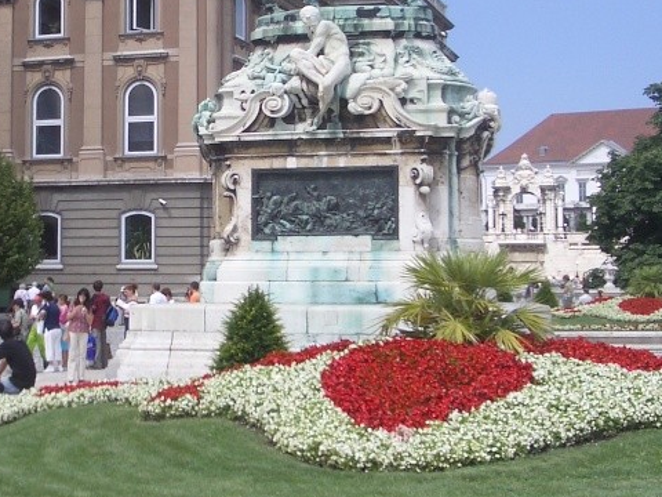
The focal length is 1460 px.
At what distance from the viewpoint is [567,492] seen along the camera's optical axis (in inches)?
401

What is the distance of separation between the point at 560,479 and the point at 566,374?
2.47 metres

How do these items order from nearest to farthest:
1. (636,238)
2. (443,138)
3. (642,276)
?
(443,138)
(642,276)
(636,238)

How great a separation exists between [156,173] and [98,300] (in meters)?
25.6

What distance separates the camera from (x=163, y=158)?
175 feet

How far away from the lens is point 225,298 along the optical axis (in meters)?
19.0

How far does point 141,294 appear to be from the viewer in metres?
51.2

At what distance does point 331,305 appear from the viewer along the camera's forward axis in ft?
60.4

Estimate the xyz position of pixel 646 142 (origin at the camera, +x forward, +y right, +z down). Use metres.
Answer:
(69.56, 14.64, -4.97)

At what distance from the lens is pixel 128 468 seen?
11.3 meters

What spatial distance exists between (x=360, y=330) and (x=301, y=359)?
3448mm

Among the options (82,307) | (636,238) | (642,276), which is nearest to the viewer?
(82,307)

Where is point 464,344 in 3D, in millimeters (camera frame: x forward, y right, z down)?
(13536, 1199, 862)

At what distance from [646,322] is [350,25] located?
69.0 feet

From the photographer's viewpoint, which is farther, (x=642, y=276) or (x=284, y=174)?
(x=642, y=276)

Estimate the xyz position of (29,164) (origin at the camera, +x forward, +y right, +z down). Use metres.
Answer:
(54.72, -11.42, -3.14)

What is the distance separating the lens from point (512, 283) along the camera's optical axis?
47.9ft

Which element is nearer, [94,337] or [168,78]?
[94,337]

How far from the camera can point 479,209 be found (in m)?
19.6

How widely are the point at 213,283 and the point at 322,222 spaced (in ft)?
5.33

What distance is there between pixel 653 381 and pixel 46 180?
43.4m

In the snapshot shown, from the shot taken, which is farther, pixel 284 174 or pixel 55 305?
pixel 55 305

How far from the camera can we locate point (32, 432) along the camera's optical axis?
13.2 metres
